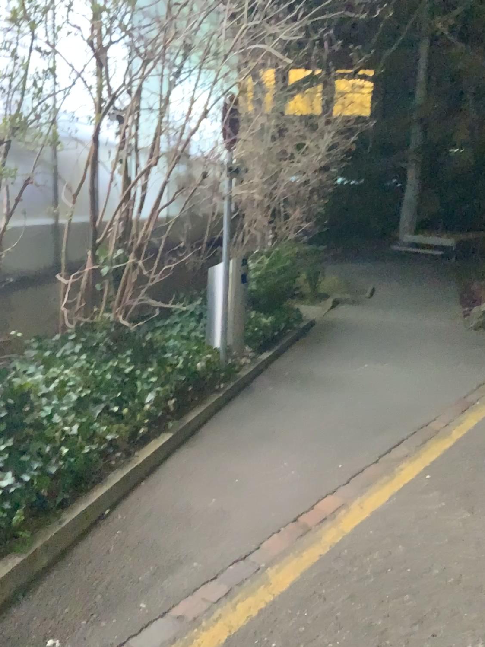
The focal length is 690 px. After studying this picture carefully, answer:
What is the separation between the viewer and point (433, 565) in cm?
309

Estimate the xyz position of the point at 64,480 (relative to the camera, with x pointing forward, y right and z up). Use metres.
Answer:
(3.37, -0.86, -0.76)

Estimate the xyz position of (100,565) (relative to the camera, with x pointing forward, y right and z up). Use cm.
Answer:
(298, -60, -103)

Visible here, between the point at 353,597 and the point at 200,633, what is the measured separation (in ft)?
2.16

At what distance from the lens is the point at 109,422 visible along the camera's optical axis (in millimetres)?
4007

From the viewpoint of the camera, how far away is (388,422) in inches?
196

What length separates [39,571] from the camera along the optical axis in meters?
2.88

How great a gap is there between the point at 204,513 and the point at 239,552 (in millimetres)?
413

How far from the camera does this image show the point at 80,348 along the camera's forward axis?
4.66m

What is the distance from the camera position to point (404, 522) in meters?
3.50

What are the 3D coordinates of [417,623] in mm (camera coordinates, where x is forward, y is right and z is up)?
(2658, 676, -1157)

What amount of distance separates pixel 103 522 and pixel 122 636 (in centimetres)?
87

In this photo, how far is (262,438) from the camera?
4.60m

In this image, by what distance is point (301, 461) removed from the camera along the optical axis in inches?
168

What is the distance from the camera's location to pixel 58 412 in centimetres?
368
